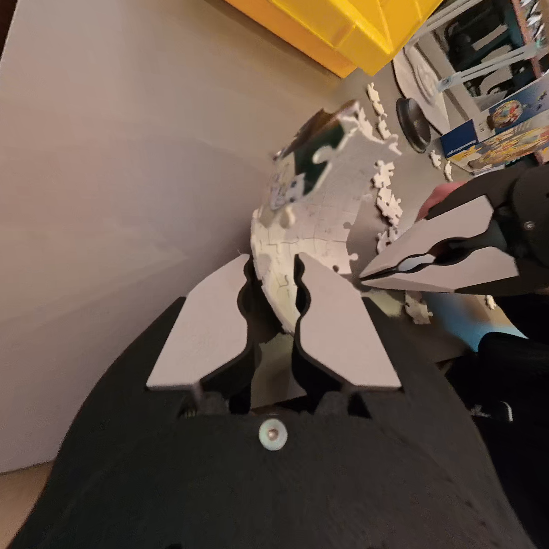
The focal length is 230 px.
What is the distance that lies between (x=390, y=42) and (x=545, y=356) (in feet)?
1.156

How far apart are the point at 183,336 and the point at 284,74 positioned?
0.789 ft

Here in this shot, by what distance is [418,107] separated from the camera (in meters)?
0.366

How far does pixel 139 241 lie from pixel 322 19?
0.227m

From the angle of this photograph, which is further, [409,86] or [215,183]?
[409,86]

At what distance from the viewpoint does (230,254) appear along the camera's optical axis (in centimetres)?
14.1

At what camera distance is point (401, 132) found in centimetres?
33.9

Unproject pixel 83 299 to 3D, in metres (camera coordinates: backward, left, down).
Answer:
(-0.098, 0.081, 0.011)

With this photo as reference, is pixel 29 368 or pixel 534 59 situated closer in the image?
pixel 29 368

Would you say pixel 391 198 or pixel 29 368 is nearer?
pixel 29 368

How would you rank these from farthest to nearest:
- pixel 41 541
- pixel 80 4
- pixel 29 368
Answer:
1. pixel 80 4
2. pixel 29 368
3. pixel 41 541

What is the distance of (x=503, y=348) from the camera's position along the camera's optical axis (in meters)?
0.273

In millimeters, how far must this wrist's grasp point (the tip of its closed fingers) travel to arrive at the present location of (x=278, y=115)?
130

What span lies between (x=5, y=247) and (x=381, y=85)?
43.5 centimetres

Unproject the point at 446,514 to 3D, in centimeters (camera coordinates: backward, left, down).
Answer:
(-3.9, -2.9, 4.1)

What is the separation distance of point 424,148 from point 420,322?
0.933 feet

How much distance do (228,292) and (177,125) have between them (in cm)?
11.2

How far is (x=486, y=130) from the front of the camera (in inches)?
15.61

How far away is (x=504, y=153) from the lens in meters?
0.463

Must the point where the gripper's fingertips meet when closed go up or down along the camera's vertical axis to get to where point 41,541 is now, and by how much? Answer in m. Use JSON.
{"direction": "down", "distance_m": 0.055}

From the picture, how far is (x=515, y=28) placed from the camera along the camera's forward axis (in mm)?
1664

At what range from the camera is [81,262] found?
0.100m

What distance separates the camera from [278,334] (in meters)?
0.151

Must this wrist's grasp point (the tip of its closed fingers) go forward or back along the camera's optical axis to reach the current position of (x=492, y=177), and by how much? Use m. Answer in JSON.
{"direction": "forward", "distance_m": 0.022}

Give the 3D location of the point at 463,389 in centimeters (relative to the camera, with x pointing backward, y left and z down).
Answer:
(-26.7, -21.9, 13.3)

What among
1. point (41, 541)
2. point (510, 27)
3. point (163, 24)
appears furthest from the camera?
point (510, 27)

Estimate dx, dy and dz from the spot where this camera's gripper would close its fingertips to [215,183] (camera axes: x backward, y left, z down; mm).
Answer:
(-2, 37, -47)
